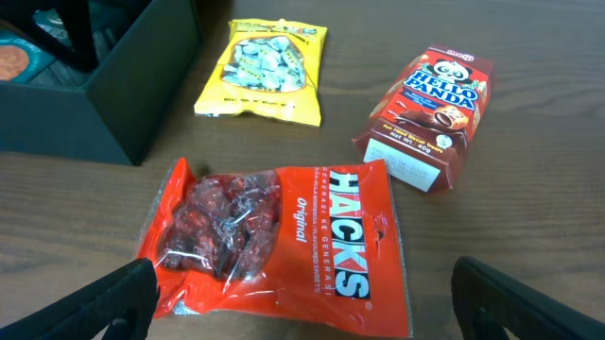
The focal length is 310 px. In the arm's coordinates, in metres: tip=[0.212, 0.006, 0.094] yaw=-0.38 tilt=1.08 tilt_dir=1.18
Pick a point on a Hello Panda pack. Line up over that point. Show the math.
Hello Panda pack: at (417, 135)
Spot straight below the gripper: (295, 337)
Gap right in the image ~ 0.084 m
Gap up in the image ~ 0.124 m
Image right, in the arm's axes = (cos(yaw), sin(yaw)) = (cos(-0.38), sin(-0.38)) = (0.929, -0.371)
Image up, in the arm's axes = (-sin(yaw), cos(yaw)) = (0.371, 0.929)
Move = gap right * image right + gap up * image up = 0.084 * (0.929, -0.371) + 0.124 * (0.371, 0.929) = (0.124, 0.084) m
Goal = tip + move = (0.212, 0.006) + (0.124, 0.084) = (0.336, 0.090) m
Length of the move = sqrt(0.124**2 + 0.084**2) = 0.150 m
Lined up before the move (within 0.02 m)? 0.150 >= 0.02, so no
